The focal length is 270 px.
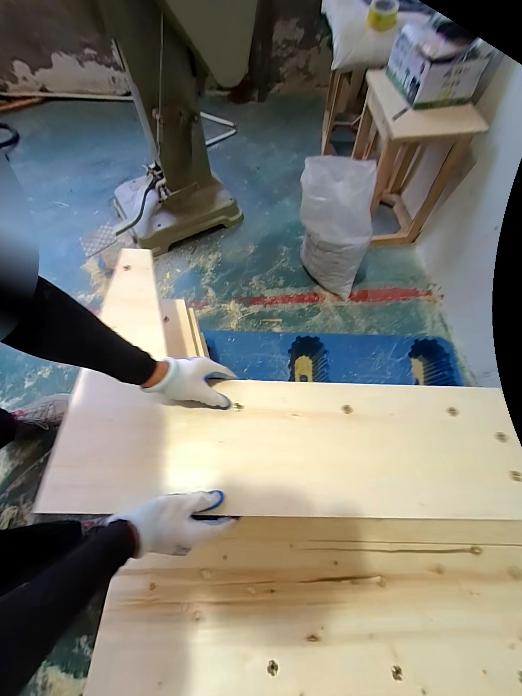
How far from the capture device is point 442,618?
46.9 cm

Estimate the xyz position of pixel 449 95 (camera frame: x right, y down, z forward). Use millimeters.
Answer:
(632, -849, 913)

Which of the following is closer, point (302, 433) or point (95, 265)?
point (302, 433)

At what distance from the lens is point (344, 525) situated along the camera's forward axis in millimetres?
539

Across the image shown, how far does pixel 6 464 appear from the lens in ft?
2.99

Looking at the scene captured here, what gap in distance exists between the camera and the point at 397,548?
523 mm

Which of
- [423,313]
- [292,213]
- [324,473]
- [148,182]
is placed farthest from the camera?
[292,213]

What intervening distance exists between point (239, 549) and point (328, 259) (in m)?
0.95

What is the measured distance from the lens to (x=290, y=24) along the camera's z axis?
1607 mm

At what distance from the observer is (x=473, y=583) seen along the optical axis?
0.49 m

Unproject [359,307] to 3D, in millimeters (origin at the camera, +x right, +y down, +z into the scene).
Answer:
(432, -176, 1187)

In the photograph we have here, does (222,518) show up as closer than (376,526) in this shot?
Yes

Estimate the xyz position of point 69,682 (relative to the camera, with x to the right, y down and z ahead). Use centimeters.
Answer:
(-48.1, 83.9, 68.2)

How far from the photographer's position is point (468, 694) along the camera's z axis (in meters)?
0.42

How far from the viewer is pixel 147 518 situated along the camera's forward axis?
0.37 meters

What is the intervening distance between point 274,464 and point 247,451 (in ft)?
0.17

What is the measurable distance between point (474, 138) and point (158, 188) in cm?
126.2

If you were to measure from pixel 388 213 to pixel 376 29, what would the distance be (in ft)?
2.27

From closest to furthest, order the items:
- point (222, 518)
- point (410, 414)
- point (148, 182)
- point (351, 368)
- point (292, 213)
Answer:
point (222, 518), point (410, 414), point (351, 368), point (148, 182), point (292, 213)

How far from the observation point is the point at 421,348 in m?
1.02

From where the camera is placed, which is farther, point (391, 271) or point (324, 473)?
point (391, 271)

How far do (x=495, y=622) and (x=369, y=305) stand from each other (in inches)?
38.53

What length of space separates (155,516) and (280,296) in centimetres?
97.9
